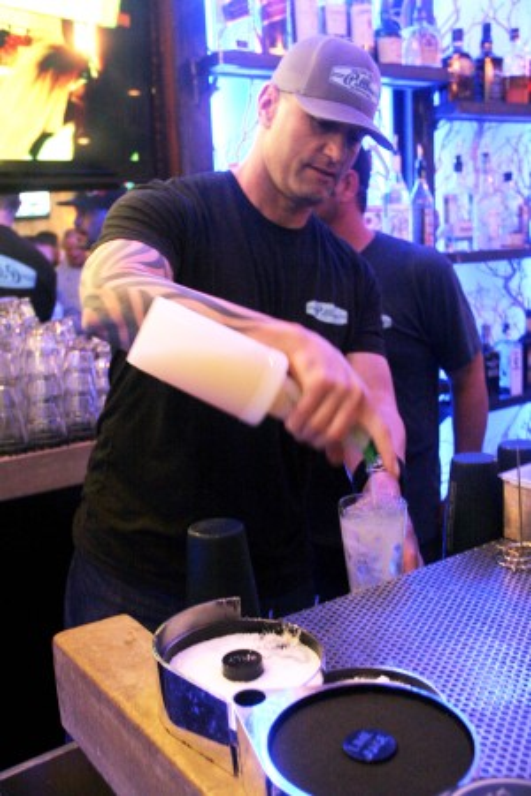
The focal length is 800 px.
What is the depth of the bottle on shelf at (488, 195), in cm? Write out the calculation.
Edge pixels: (487, 151), (486, 250)
Actual size ≈ 37.9 cm
Apparent size = √((487 − 486)² + (250 − 151)²) = 99 px
Distance from the camera = focal length × actual size ÷ apparent size = 800 × 37.9 ÷ 99 = 306.3 cm
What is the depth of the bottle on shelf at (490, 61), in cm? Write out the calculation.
Edge pixels: (488, 22), (488, 101)
Actual size ≈ 28.7 cm
Apparent size = 101 − 22 = 79 px
Distance from the camera = focal length × actual size ÷ apparent size = 800 × 28.7 ÷ 79 = 290.6 cm
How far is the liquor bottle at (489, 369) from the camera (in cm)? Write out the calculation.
Edge pixels: (487, 324), (495, 402)
Actual size ≈ 29.7 cm
Apparent size = √((495 − 487)² + (402 − 324)²) = 78 px
Distance from the camera = focal length × actual size ÷ apparent size = 800 × 29.7 ÷ 78 = 304.6 cm
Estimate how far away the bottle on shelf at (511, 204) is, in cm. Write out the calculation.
Edge pixels: (510, 171), (512, 247)
Actual size ≈ 30.5 cm
Apparent size = √((512 − 510)² + (247 − 171)²) = 76 px
Distance from the camera = focal length × actual size ÷ apparent size = 800 × 30.5 ÷ 76 = 321.1 cm
